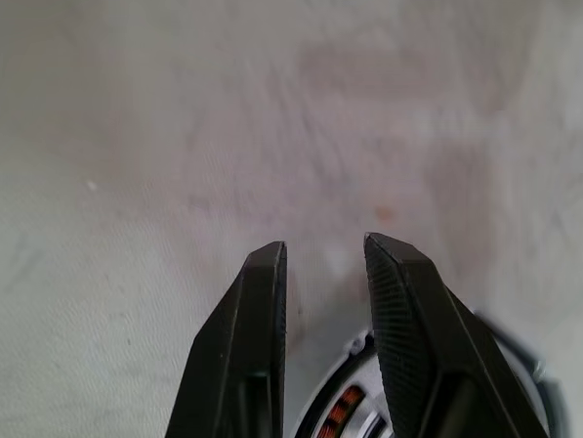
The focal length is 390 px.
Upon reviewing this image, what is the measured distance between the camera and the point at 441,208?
0.144 metres

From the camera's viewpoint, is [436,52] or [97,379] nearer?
[97,379]

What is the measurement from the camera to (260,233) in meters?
0.121

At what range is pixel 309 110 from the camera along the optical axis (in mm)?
128

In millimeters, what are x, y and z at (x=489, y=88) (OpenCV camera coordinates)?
(80, -53, 154)

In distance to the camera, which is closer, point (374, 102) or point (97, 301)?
point (97, 301)

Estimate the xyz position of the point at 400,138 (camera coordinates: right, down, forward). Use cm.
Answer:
(4.0, -2.9, 13.9)

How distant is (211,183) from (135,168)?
0.86 inches

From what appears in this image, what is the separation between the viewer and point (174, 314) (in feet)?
0.366

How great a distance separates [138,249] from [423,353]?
8.1cm

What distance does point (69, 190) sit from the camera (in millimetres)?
104

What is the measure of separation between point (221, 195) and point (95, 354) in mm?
57

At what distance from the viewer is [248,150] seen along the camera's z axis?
12.1 centimetres

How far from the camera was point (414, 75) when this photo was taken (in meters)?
0.142

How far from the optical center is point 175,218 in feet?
0.370

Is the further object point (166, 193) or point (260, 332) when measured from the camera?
point (166, 193)

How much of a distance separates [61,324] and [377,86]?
0.125 m
